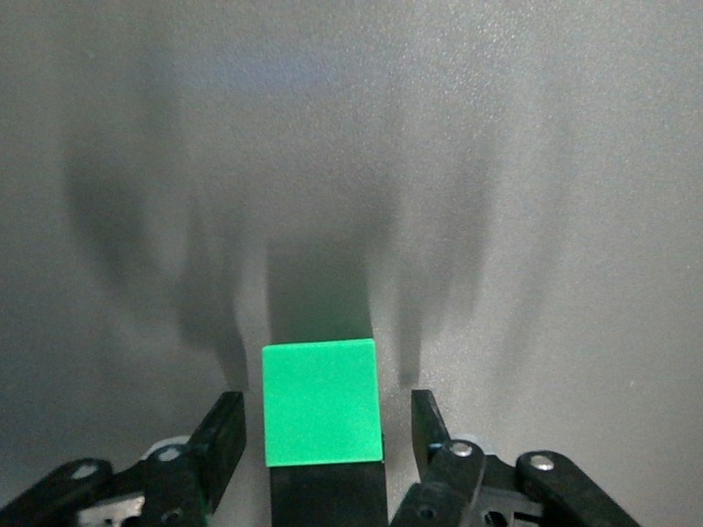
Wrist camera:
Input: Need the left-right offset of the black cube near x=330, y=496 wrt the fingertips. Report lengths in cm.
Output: Right by 0.3 centimetres
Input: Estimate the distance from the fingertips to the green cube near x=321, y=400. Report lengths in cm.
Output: 4.1 centimetres
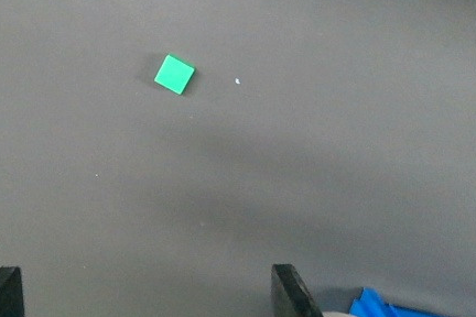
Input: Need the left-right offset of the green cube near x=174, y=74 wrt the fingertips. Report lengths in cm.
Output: Right by 0.9 centimetres
